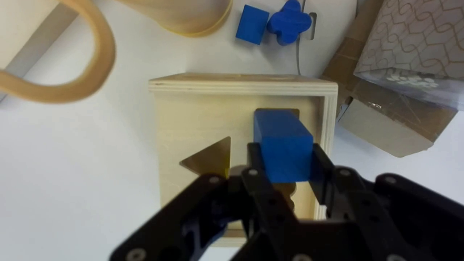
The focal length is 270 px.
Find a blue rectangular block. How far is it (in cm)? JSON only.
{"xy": [280, 125], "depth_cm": 17.0}
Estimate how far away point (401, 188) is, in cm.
11.3
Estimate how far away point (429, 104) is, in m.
0.294
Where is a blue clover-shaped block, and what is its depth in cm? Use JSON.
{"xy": [290, 21], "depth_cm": 27.8}
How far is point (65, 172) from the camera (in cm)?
35.8
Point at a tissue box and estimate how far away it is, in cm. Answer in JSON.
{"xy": [417, 40], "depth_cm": 19.7}
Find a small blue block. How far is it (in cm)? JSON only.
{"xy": [252, 25], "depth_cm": 29.8}
